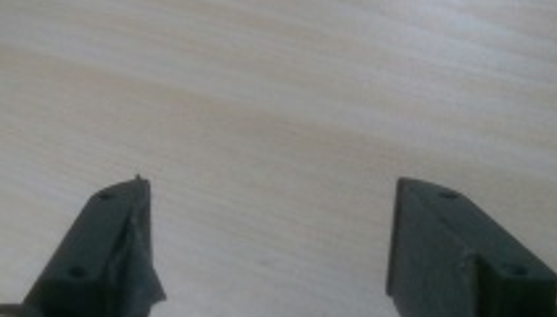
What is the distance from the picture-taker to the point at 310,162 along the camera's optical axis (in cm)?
16.5

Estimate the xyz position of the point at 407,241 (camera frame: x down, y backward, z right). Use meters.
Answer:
(0.014, -0.095, 0.021)

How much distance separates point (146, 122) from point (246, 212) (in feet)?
0.155

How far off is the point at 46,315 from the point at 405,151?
0.386 ft

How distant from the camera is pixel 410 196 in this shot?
9.4 cm

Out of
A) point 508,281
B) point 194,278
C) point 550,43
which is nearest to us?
point 508,281

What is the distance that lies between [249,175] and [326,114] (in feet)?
0.100

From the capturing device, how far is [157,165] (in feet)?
0.554

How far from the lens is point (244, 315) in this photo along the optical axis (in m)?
0.140

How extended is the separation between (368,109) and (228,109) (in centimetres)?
4.2

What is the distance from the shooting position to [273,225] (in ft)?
0.505

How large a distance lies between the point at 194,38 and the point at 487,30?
9.5 cm

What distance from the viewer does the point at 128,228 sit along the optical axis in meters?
0.085

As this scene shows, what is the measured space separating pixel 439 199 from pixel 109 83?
0.132m

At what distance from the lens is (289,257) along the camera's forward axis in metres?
0.148

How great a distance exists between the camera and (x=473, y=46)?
18.6cm

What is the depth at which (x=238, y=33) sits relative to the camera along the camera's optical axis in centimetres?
20.0

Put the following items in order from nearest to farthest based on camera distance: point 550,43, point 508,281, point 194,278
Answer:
point 508,281 < point 194,278 < point 550,43

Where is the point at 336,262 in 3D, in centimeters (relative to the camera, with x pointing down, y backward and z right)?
(2.6, -14.6, 1.4)

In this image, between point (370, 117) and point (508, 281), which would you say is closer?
point (508, 281)

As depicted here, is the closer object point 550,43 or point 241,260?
point 241,260

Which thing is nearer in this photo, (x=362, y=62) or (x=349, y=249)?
(x=349, y=249)

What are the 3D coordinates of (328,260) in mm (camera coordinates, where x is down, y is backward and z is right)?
(26, -147, 12)
